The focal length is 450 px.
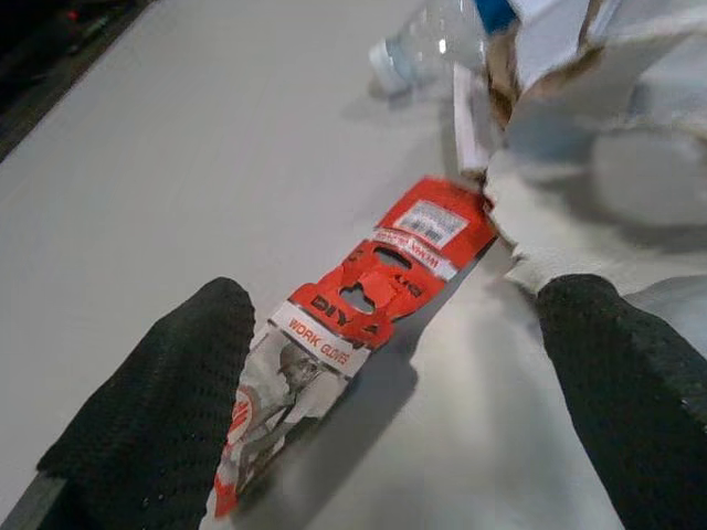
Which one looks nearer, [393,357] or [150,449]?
[150,449]

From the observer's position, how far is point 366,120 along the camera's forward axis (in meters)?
0.257

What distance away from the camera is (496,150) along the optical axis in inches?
7.06

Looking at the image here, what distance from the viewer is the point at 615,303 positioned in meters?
0.081

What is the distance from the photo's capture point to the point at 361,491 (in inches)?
5.40

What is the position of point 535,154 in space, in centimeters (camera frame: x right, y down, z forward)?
(6.8, -4.3, 17.5)

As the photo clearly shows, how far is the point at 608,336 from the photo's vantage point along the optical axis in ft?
0.248

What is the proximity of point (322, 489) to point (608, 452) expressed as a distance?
0.316ft

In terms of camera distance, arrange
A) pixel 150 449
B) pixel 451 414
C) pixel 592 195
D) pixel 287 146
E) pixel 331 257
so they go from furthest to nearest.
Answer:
pixel 287 146
pixel 331 257
pixel 592 195
pixel 451 414
pixel 150 449

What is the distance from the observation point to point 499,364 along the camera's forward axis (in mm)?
144

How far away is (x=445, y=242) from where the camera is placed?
0.175 meters

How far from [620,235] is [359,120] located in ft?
0.512

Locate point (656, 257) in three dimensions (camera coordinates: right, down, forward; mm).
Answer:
(96, -3, 145)

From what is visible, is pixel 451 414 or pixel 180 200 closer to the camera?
pixel 451 414

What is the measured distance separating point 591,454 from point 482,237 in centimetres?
10.6

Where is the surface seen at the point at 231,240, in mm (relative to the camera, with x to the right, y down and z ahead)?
(-67, -13, 236)

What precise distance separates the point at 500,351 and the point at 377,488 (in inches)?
2.27

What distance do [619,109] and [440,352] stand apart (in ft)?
0.371

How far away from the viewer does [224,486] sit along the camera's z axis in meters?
0.152

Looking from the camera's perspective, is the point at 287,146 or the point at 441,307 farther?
the point at 287,146

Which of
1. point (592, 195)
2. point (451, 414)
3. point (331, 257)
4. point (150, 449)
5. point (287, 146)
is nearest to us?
point (150, 449)

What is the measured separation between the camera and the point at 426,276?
16.9 cm
